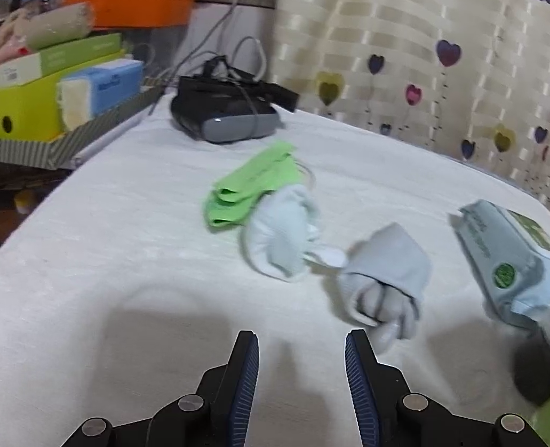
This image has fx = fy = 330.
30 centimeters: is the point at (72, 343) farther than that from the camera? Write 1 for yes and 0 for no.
0
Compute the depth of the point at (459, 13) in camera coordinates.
About 53.5 centimeters
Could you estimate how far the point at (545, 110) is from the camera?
About 57.5 centimeters
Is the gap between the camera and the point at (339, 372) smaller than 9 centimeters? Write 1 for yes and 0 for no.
0
